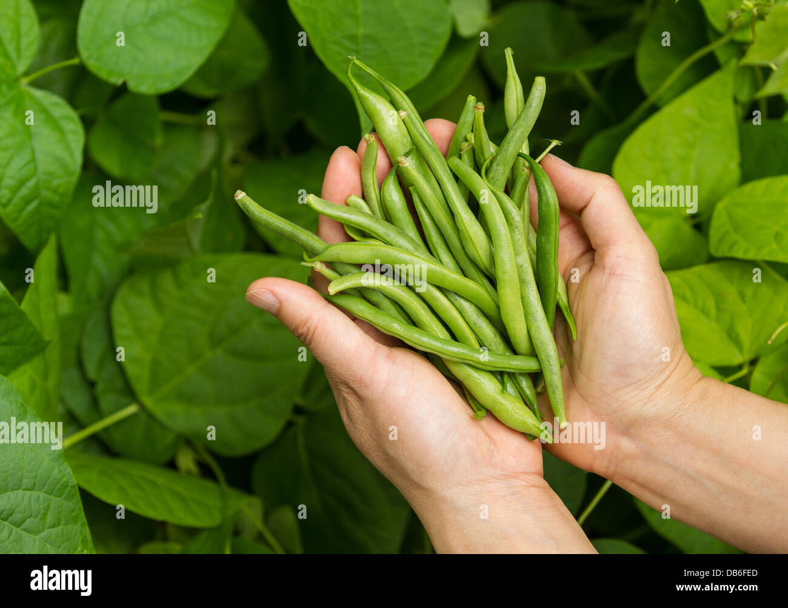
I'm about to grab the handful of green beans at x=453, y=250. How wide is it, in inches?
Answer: 3.7
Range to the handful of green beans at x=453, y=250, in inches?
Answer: 14.7
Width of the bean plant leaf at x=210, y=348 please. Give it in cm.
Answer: 9.8
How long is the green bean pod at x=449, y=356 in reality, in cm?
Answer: 10.1
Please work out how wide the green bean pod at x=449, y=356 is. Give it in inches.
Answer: 0.4
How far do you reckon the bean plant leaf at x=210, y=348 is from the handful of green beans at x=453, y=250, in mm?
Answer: 142
